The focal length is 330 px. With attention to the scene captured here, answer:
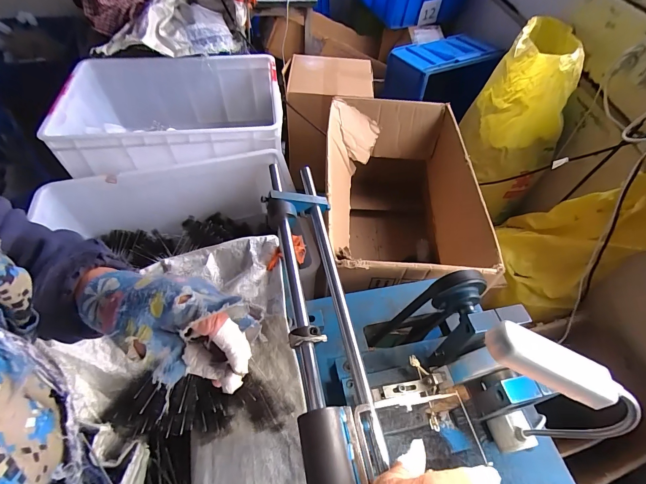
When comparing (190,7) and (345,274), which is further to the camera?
(190,7)

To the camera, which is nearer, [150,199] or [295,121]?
[150,199]

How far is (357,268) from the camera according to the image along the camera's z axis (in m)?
0.569

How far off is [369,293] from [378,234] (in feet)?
1.594

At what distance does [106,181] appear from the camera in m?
0.842

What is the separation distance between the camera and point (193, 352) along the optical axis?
0.775 ft

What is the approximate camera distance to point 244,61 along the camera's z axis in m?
1.091

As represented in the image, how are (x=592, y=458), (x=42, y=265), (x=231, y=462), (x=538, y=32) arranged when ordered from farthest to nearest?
(x=538, y=32)
(x=592, y=458)
(x=231, y=462)
(x=42, y=265)

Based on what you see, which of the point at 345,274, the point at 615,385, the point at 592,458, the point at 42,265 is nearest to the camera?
the point at 615,385

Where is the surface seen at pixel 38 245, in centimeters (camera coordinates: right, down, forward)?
(-24.1, 0.3, 28.3)

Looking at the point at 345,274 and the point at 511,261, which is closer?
the point at 345,274

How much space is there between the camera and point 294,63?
48.80 inches

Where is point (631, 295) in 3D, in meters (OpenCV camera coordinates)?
(0.804, 0.140, 0.868)

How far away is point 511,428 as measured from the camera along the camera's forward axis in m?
0.351

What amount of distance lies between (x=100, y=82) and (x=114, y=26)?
186 millimetres

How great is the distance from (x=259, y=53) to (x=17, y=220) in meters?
1.006

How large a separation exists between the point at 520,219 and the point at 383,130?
57.1 centimetres

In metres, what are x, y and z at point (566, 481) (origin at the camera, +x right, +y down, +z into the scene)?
(0.271, 0.267, 0.371)

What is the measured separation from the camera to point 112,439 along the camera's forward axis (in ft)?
1.146

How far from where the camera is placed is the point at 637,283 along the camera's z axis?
848mm

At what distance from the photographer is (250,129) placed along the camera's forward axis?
0.872m

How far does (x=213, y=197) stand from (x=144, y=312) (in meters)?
0.739

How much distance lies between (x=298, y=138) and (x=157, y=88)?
0.501 metres
